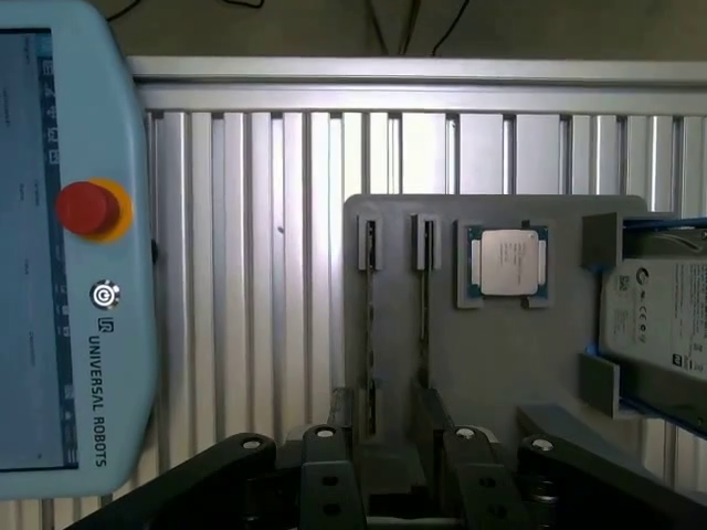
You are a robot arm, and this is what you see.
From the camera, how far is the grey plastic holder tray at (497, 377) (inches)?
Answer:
11.6 inches
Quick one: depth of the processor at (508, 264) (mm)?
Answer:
279 millimetres
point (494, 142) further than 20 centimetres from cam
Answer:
Yes
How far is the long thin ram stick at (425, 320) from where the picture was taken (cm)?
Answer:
28.9 centimetres
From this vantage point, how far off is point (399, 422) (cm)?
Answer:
29.2 centimetres
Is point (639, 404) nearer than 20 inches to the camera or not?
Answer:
Yes
